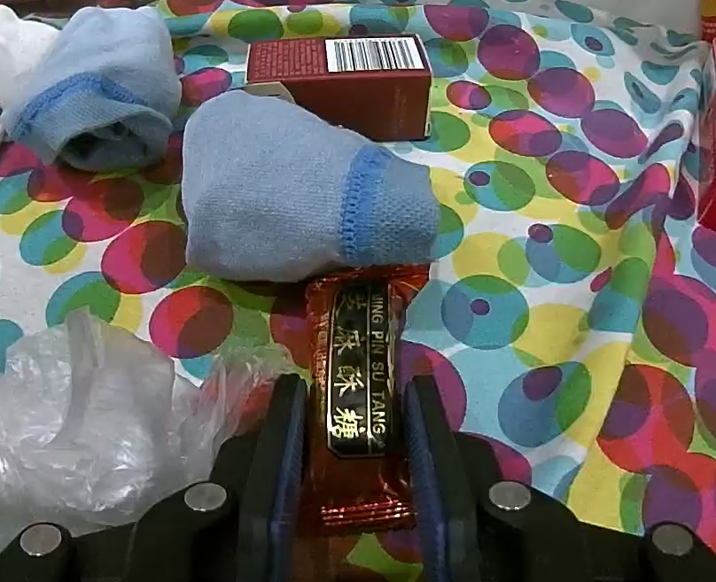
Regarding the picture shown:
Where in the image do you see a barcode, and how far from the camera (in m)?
[376, 54], 0.172 m

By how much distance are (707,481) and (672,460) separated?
0.042ft

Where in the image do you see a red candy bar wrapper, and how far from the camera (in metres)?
(360, 398), 0.114 metres

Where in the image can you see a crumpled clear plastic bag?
(70, 434)

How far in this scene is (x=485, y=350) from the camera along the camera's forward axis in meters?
0.141

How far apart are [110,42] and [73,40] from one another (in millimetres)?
17

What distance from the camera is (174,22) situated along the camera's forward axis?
0.212 metres

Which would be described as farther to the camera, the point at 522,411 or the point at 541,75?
the point at 541,75

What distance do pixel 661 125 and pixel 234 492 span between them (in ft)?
0.674

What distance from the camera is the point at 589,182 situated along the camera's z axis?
17.9cm

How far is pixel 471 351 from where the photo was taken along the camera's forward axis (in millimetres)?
141

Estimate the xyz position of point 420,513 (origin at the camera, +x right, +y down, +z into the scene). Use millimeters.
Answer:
(11, 38, 88)

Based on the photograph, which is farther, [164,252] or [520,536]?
[164,252]

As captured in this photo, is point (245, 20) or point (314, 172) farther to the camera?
point (245, 20)

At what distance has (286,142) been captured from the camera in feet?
0.416

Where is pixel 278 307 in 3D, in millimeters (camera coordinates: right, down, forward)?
(-22, 5, 148)

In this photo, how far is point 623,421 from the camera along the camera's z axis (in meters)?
0.127

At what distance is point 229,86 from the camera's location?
20.9 centimetres

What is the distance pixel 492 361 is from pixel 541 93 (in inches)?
5.07

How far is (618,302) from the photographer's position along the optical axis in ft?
0.430
